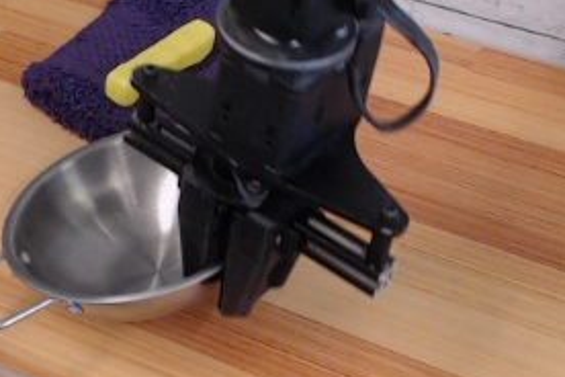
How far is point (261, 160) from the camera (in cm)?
36.8
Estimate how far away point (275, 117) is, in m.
0.355
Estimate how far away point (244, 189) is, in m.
0.390
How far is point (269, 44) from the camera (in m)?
0.340
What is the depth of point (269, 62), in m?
0.336
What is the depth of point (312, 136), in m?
0.371
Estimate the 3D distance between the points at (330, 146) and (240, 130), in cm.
3.1
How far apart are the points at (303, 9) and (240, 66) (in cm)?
3.3
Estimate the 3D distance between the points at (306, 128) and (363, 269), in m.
0.046
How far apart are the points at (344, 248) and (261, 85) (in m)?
0.059
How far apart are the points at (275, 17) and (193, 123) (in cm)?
5.8
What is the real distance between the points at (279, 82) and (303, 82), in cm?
0.7
